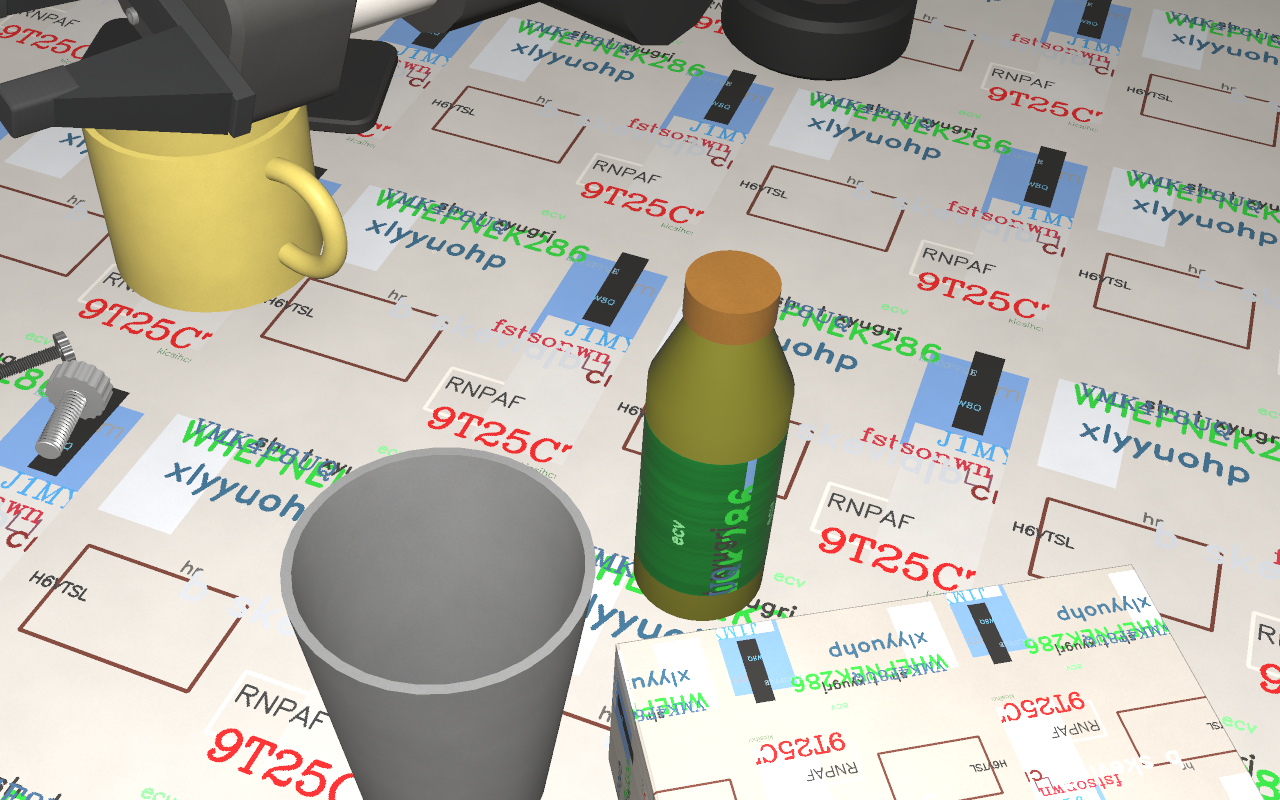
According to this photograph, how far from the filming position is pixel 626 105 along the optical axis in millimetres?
780

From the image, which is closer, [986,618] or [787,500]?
[986,618]

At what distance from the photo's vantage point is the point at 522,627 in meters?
0.49

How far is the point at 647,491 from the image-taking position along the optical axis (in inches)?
20.60

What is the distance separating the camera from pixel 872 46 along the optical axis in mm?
793

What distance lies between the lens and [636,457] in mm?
608

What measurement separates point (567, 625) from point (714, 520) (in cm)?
11.2

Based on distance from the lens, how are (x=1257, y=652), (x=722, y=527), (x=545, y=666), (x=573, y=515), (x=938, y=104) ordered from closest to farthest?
(x=545, y=666) → (x=573, y=515) → (x=722, y=527) → (x=1257, y=652) → (x=938, y=104)

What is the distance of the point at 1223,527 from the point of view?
59.8 cm

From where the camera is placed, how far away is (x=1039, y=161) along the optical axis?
76.4 centimetres

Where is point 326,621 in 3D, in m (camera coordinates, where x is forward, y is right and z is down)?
(0.454, -0.094, 0.066)

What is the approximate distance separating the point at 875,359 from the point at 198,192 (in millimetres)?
290

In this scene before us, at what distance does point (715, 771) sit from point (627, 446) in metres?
0.20

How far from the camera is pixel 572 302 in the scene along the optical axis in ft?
2.20

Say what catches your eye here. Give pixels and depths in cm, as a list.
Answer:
- cup (442,612): 49.6 cm
- bottle (713,442): 48.6 cm

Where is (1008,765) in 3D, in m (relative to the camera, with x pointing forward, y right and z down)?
(0.440, 0.107, 0.106)

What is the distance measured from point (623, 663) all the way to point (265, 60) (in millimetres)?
202

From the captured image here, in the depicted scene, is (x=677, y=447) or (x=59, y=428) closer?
(x=677, y=447)
